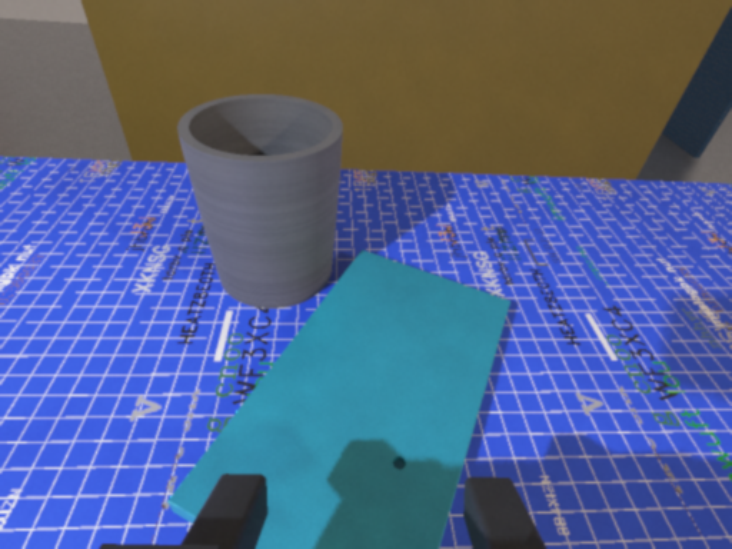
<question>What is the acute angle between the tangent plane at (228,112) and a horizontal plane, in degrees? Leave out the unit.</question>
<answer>89</answer>
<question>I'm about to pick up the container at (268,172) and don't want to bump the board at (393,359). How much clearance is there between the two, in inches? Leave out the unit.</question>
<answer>0.3</answer>
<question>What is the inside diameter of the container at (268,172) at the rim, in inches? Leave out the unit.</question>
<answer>2.5</answer>
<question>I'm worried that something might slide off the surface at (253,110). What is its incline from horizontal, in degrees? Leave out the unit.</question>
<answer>89</answer>
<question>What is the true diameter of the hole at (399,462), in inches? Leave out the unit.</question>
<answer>0.2</answer>
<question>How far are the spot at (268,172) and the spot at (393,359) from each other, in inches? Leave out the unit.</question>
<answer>4.0</answer>
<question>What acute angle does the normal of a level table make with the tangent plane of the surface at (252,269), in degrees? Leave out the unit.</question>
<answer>3</answer>
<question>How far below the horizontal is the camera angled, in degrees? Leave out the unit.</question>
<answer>42</answer>
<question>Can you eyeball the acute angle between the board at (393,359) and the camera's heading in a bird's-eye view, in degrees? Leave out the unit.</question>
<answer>21</answer>
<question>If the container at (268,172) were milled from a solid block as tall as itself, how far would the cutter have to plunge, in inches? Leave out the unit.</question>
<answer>3.4</answer>
